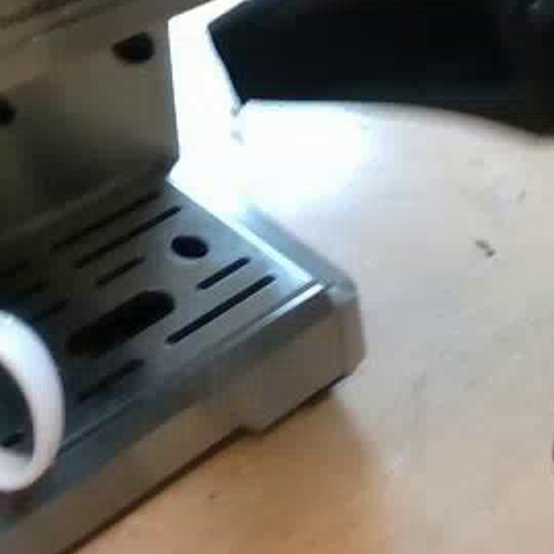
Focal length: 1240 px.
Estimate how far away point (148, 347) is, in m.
0.514
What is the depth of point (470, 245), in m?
0.664
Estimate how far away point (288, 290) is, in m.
0.545
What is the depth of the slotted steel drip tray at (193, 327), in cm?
54.5
